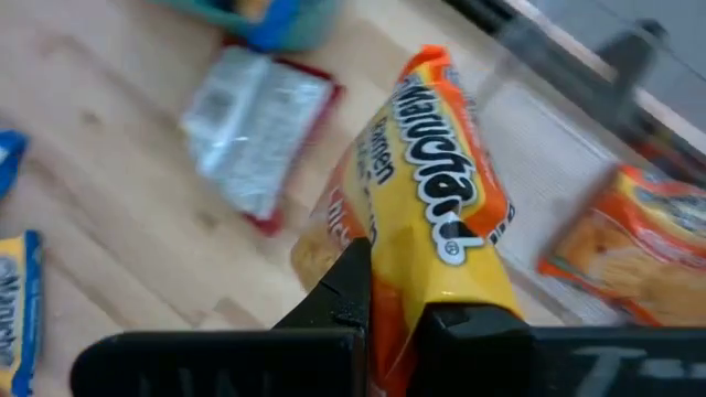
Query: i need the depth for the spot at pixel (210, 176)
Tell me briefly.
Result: Close to 27.5 centimeters.
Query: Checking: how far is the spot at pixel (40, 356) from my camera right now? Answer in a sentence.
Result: The camera is 32.0 centimeters from the spot at pixel (40, 356).
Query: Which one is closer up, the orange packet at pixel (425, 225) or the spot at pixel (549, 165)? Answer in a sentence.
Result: The orange packet at pixel (425, 225) is closer to the camera.
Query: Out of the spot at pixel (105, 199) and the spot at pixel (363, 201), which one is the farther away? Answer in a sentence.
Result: The spot at pixel (105, 199) is further away.
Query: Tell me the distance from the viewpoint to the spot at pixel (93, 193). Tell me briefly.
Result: Close to 32.4 centimeters.
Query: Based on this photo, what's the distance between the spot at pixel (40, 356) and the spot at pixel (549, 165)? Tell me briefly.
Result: Close to 47.3 centimeters.
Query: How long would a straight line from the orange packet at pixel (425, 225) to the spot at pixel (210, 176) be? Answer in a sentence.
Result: It comes to 23.1 centimeters.
